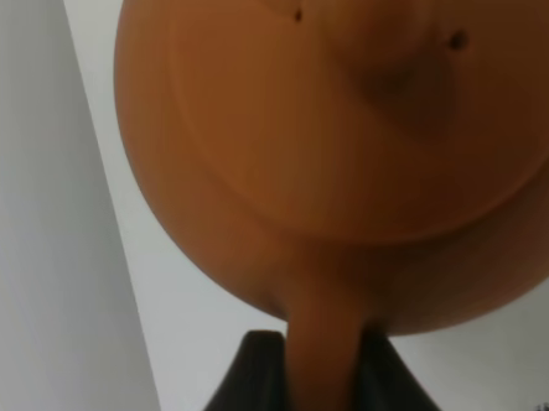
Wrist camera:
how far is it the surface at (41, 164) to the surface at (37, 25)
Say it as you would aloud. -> eight centimetres
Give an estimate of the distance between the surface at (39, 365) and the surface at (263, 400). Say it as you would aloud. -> thirty-six centimetres
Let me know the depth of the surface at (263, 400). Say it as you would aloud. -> ten centimetres
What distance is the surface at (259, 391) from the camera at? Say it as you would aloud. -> ten centimetres
